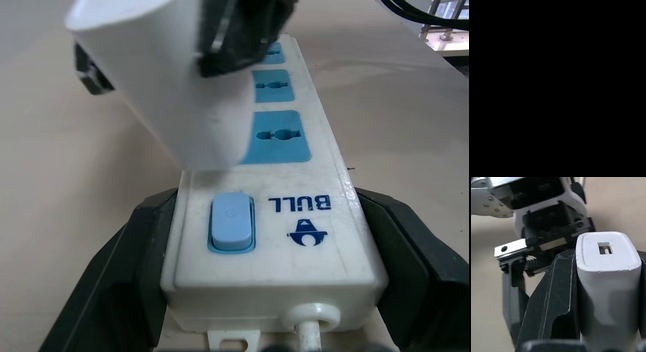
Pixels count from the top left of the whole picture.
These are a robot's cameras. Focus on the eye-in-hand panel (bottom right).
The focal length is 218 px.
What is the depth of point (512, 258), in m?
0.151
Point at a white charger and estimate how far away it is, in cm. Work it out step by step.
Pixel: (607, 268)
Edge pixels: (580, 295), (639, 294)
Apparent size = sqrt((639 - 580)^2 + (295 - 294)^2) = 59 px
Actual size: about 2.0 cm
Depth = focal length * actual size / apparent size = 218 * 2.0 / 59 = 7.4 cm
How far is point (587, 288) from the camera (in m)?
0.071
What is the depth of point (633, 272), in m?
0.069
